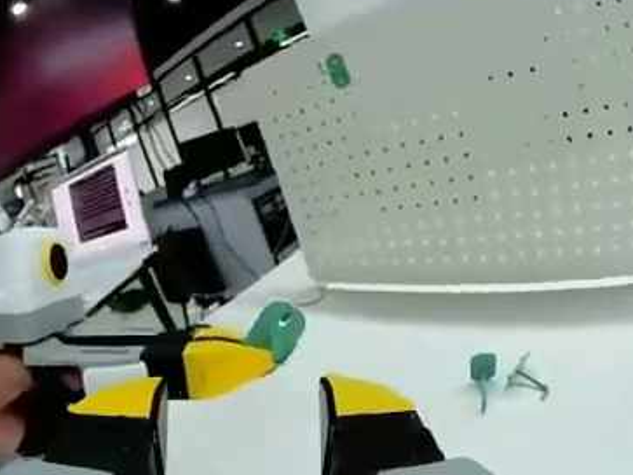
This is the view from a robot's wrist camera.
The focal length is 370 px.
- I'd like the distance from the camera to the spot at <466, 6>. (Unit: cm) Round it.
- 31 cm
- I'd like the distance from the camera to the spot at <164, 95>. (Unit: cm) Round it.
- 479 cm
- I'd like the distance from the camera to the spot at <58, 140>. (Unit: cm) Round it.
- 61 cm
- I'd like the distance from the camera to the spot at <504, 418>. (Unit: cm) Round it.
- 26 cm
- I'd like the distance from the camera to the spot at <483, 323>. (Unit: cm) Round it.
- 39 cm
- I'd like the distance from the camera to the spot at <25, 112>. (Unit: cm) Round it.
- 59 cm
